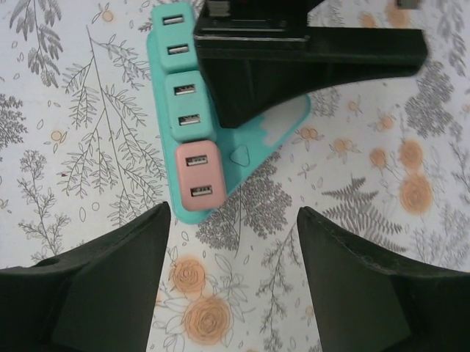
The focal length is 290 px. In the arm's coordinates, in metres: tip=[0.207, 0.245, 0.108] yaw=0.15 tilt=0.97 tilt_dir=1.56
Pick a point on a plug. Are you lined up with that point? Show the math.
Plug: pixel (203, 191)
Going straight down, the gripper lands at: (225, 210)
Gap right in the picture ~ -0.013 m
Gap up in the picture ~ 0.011 m
Picture right, in the arm's axes = (cos(yaw), sin(yaw)) = (cos(0.15), sin(0.15)) = (0.989, 0.149)
Picture up, in the arm's axes = (-sin(yaw), cos(yaw)) = (-0.149, 0.989)
Move = gap right * picture right + gap up * picture up = -0.013 * (0.989, 0.149) + 0.011 * (-0.149, 0.989) = (-0.014, 0.009) m
New position = tip + move = (0.207, 0.245) + (-0.014, 0.009) = (0.193, 0.254) m
Length of the move = sqrt((-0.014)**2 + 0.009**2) = 0.017 m
Lined up (within 0.02 m)? 0.017 < 0.02, so yes
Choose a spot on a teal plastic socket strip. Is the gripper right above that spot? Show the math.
Teal plastic socket strip: pixel (247, 146)
Going straight down, the gripper lands at: (225, 210)
Gap right in the picture ~ 0.022 m
Gap up in the picture ~ 0.045 m
Picture right, in the arm's axes = (cos(yaw), sin(yaw)) = (cos(0.15), sin(0.15)) = (0.989, 0.149)
Picture up, in the arm's axes = (-sin(yaw), cos(yaw)) = (-0.149, 0.989)
Move = gap right * picture right + gap up * picture up = 0.022 * (0.989, 0.149) + 0.045 * (-0.149, 0.989) = (0.015, 0.048) m
New position = tip + move = (0.207, 0.245) + (0.015, 0.048) = (0.222, 0.293) m
Length of the move = sqrt(0.015**2 + 0.048**2) = 0.050 m
Lined up (within 0.02 m)? 0.050 >= 0.02, so no
